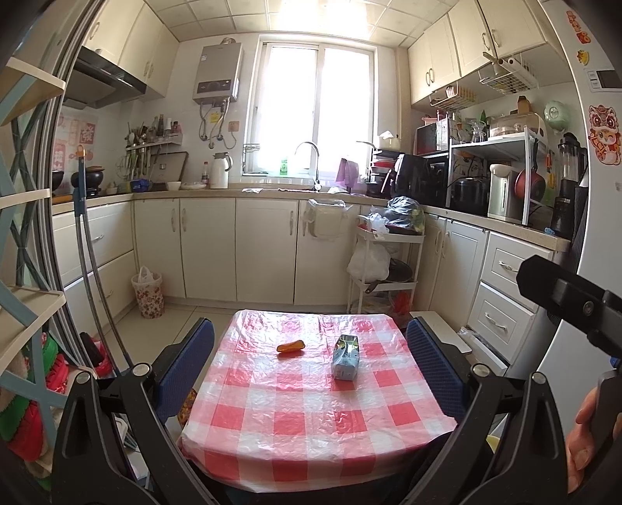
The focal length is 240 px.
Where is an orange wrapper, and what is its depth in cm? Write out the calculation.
Position in the image: (290, 347)
Edge pixels: (276, 351), (305, 344)
Size in pixels = √((305 − 276)² + (351 − 344)²) = 30 px
Actual size ≈ 7.3 cm
Distance from the camera = focal length × actual size / size in pixels = 240 × 7.3 / 30 = 58.4 cm
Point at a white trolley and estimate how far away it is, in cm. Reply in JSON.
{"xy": [396, 286], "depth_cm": 126.6}
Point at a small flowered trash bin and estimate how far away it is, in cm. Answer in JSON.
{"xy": [149, 290], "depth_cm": 122.0}
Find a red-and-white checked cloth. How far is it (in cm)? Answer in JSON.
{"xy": [307, 420], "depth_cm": 35.3}
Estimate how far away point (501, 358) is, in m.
0.624
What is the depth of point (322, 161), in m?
1.877
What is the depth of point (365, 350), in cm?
57.5
